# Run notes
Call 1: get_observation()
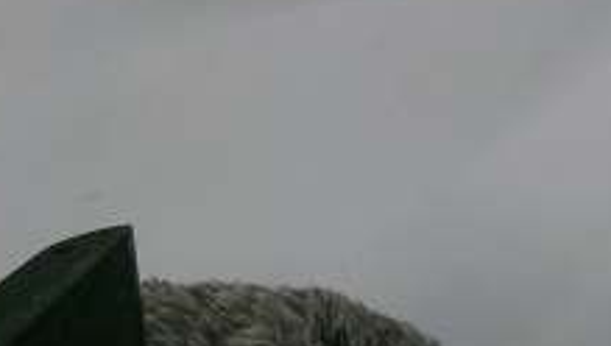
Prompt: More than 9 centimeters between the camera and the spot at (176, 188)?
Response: yes

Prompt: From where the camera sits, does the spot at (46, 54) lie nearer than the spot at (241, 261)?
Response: no

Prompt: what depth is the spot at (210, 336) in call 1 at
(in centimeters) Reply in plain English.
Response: Maybe 10.6 centimeters.

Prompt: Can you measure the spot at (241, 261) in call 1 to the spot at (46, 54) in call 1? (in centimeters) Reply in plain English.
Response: My estimate is 13.2 centimeters.

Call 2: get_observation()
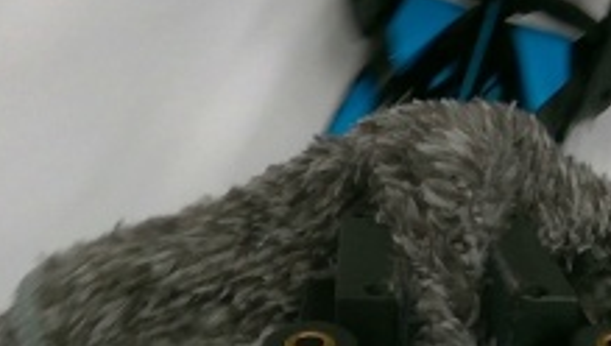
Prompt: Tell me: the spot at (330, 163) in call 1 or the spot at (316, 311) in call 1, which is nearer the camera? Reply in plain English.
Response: The spot at (316, 311) in call 1.

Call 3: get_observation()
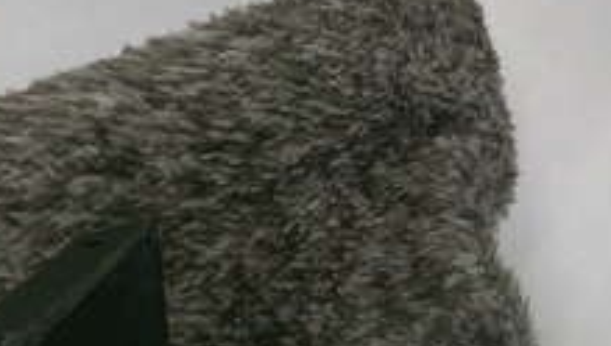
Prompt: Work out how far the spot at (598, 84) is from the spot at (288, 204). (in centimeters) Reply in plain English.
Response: Approximately 13.4 centimeters.

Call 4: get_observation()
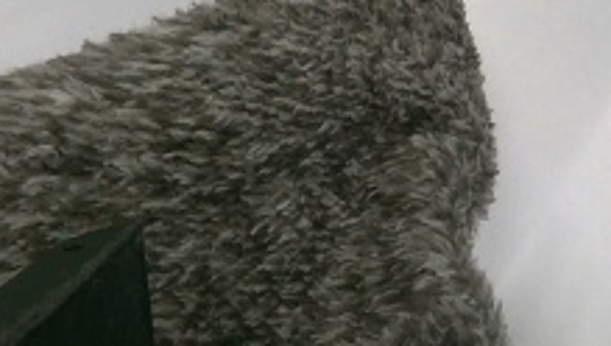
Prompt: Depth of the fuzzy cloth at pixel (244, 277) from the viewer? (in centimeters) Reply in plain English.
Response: Maybe 11.4 centimeters.

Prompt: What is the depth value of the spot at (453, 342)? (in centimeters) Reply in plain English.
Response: Somewhere near 9.3 centimeters.

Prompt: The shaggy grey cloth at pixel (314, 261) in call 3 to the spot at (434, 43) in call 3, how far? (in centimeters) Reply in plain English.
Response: About 6.0 centimeters.

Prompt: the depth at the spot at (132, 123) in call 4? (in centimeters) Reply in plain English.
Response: Roughly 10.7 centimeters.

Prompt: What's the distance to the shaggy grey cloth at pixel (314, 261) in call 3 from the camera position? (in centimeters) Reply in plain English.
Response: About 12.2 centimeters.

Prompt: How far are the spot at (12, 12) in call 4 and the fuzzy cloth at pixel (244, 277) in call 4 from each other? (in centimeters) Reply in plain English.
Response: I get 13.1 centimeters.

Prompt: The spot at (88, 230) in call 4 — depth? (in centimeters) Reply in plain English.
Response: About 10.4 centimeters from the camera.

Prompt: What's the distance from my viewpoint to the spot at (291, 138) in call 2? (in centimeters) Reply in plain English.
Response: Depth: 19.1 centimeters.

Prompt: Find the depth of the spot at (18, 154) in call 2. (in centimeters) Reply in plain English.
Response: I'd estimate 18.7 centimeters.

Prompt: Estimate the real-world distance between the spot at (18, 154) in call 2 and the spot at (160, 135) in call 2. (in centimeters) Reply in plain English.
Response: It's about 4.0 centimeters.

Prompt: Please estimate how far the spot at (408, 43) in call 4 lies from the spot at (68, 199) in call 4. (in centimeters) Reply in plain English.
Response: Estimated: 7.9 centimeters.

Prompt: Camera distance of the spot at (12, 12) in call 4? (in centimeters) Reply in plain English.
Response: 19.7 centimeters.

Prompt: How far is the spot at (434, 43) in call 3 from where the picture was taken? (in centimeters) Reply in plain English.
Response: The depth is 14.2 centimeters.

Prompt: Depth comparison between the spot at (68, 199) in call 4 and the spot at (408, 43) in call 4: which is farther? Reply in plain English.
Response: The spot at (408, 43) in call 4, by depth.

